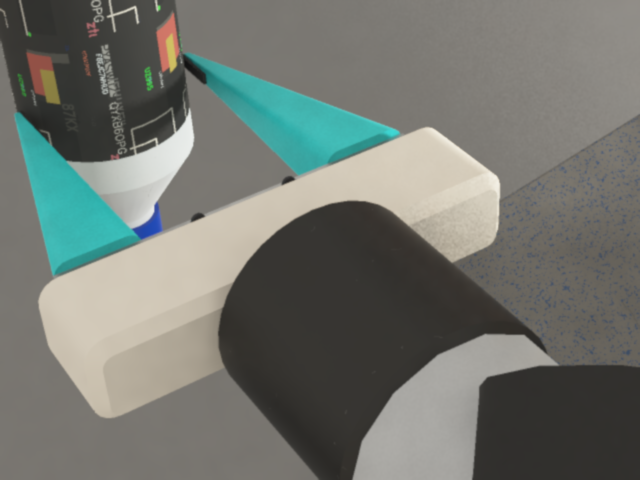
**Checking: how far is the bottle at (104, 93) from my camera right now? Answer in a sentence.**
Measured from the camera, the bottle at (104, 93) is 0.496 metres away.

**Tell me the distance from the camera to the spot at (316, 193). Answer in a sentence.**
In camera coordinates, the spot at (316, 193) has a depth of 0.438 metres.

**Which one is more in the foreground, the spot at (243, 187) or the spot at (142, 33)? Answer in a sentence.**
Comparing the spot at (243, 187) and the spot at (142, 33), the smaller distance from the camera belongs to the spot at (142, 33).

